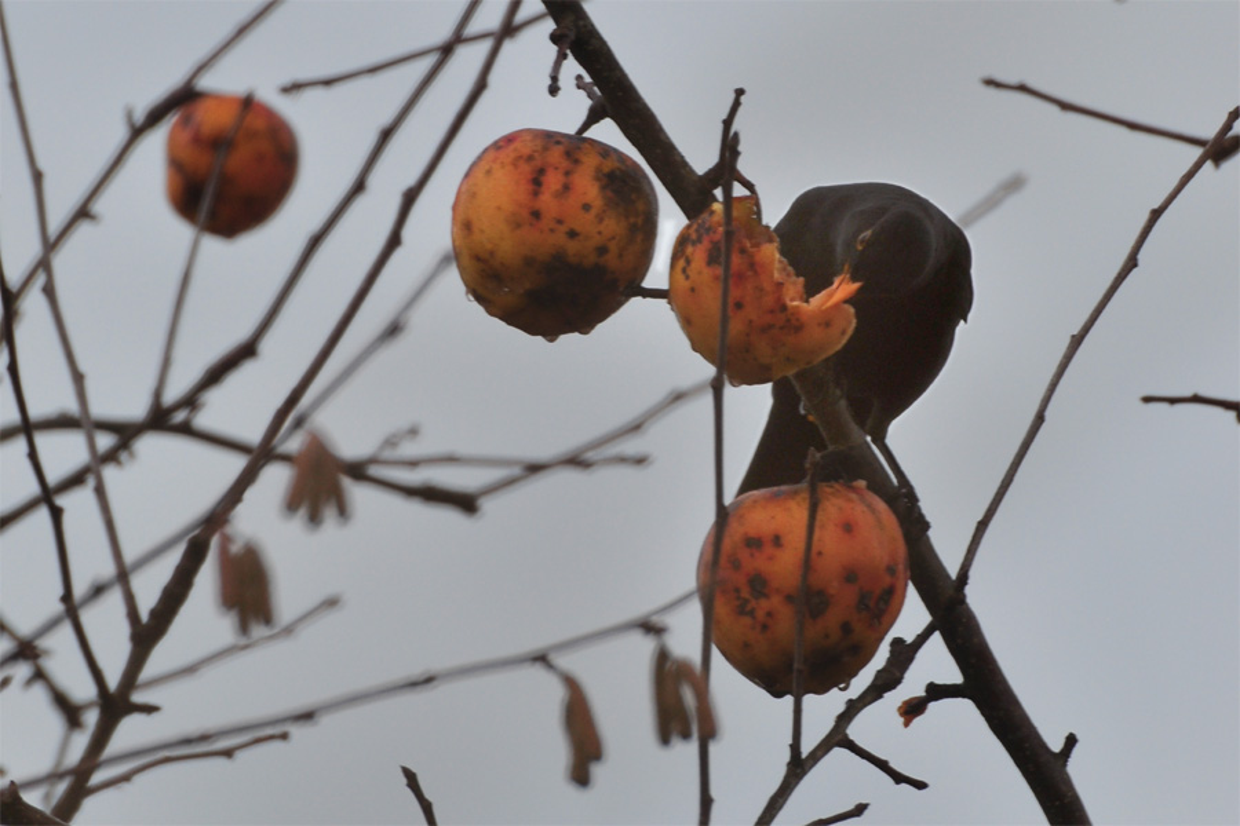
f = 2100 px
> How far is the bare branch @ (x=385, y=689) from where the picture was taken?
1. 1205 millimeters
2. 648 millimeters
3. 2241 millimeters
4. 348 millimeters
2.
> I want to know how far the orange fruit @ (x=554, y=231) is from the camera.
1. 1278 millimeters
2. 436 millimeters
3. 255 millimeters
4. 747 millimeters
4.
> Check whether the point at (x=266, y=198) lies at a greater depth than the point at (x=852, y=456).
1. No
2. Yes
2.
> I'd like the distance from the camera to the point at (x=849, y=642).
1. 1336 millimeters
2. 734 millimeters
2.
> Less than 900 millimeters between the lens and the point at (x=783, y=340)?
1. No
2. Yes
2.
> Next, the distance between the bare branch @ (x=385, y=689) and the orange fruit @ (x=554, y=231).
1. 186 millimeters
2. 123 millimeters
1.
